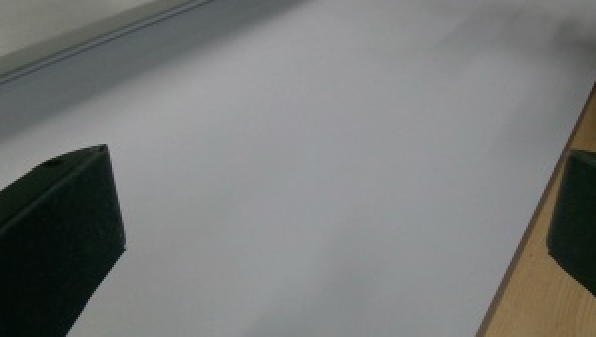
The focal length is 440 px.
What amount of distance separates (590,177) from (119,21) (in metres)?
0.257

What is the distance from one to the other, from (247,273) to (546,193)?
0.530ft

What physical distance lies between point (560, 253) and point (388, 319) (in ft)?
0.283

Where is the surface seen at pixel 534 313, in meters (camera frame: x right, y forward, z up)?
(0.096, 0.173, -0.059)

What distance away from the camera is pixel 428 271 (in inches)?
7.05

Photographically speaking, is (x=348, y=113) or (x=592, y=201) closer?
(x=592, y=201)

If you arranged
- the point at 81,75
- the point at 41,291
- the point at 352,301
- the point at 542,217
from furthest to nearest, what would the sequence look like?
the point at 81,75 → the point at 542,217 → the point at 352,301 → the point at 41,291

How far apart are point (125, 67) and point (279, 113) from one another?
9.3 cm

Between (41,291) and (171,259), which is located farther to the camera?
(171,259)

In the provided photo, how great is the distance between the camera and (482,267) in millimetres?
184

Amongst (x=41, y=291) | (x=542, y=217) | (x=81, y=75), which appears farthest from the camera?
(x=81, y=75)

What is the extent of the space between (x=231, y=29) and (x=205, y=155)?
0.118 metres

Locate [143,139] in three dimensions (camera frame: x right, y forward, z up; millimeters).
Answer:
(-75, 212, 14)

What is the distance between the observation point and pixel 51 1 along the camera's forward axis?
260 mm

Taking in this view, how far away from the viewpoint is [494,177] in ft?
0.733

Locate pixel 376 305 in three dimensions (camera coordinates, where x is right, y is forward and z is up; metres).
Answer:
(0.030, 0.165, -0.053)

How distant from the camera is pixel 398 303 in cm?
16.7

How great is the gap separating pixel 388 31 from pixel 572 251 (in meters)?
0.260

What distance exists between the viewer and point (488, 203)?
210mm

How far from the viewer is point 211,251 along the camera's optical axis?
0.569 ft

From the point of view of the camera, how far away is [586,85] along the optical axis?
299 millimetres

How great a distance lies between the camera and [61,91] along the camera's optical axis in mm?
228

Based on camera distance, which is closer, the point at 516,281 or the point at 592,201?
the point at 592,201
